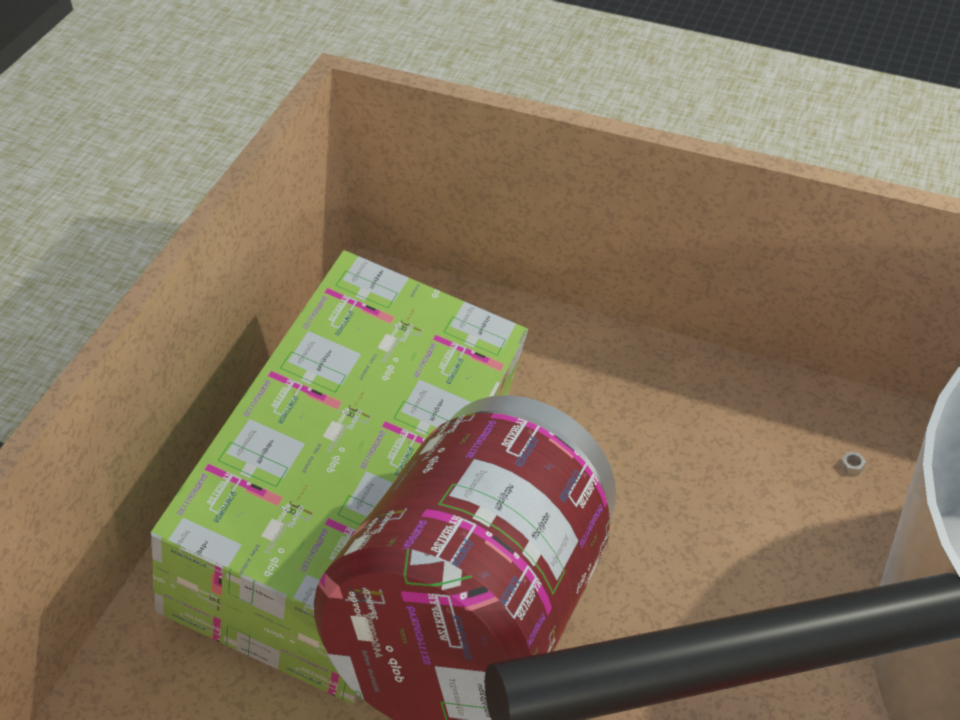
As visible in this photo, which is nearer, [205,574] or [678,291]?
[205,574]

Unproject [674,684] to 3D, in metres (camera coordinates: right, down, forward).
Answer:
(0.060, 0.099, 0.420)

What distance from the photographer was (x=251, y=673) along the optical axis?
22.50 inches

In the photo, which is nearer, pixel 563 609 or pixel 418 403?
pixel 563 609

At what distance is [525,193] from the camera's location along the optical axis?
0.669 metres

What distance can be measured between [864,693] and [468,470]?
0.207m

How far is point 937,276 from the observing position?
0.608 m

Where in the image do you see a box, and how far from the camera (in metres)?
(319, 457), 0.555 metres

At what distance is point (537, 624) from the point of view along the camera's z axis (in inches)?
17.60

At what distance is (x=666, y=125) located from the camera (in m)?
0.817

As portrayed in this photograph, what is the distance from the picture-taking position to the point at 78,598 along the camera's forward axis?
56.9 centimetres

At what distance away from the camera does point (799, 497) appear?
2.055 ft

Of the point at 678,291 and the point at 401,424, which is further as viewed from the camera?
the point at 678,291

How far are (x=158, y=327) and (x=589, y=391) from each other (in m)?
0.215

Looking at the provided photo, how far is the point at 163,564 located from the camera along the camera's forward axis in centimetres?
53.6

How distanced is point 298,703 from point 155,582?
0.252 feet

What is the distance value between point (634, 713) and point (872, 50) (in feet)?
5.260

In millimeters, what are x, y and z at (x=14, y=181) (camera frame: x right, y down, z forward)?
(-270, -104, 795)
